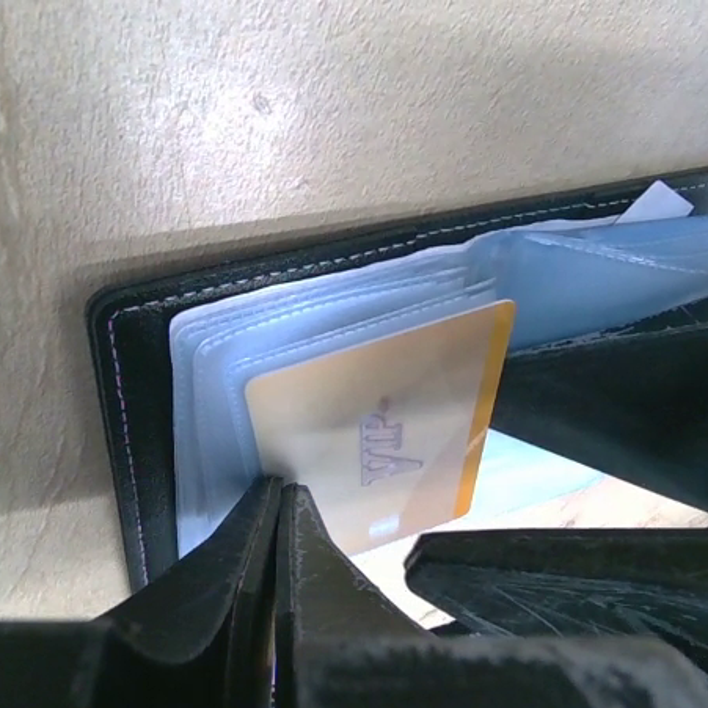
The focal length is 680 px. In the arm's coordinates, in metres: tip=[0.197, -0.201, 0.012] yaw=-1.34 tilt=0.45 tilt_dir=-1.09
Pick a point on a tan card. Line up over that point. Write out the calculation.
Tan card: at (372, 415)
Where the gripper would land: (263, 463)
Offset right in the image ≈ 0.020 m
Offset up in the image ≈ 0.017 m
Image right, in the arm's axes = (cos(yaw), sin(yaw)) = (cos(-1.34), sin(-1.34)) = (0.229, -0.973)
Image up, in the arm's axes = (-sin(yaw), cos(yaw)) = (0.973, 0.229)
Move = offset right * image right + offset up * image up = 0.020 * (0.229, -0.973) + 0.017 * (0.973, 0.229) = (0.021, -0.016) m
New position = tip + move = (0.197, -0.201) + (0.021, -0.016) = (0.218, -0.217) m
Length of the move = sqrt(0.021^2 + (-0.016)^2) = 0.026 m
Lined up before moving (within 0.02 m)? 0.026 >= 0.02, so no
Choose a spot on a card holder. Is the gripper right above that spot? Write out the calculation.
Card holder: at (132, 310)
Where the gripper would land: (263, 463)
Offset right in the image ≈ -0.023 m
Offset up in the image ≈ 0.055 m
Image right, in the arm's axes = (cos(yaw), sin(yaw)) = (cos(-1.34), sin(-1.34)) = (0.229, -0.973)
Image up, in the arm's axes = (-sin(yaw), cos(yaw)) = (0.973, 0.229)
Move = offset right * image right + offset up * image up = -0.023 * (0.229, -0.973) + 0.055 * (0.973, 0.229) = (0.048, 0.035) m
New position = tip + move = (0.197, -0.201) + (0.048, 0.035) = (0.245, -0.166) m
Length of the move = sqrt(0.048^2 + 0.035^2) = 0.059 m
Lined up (within 0.02 m)? 0.059 >= 0.02, so no
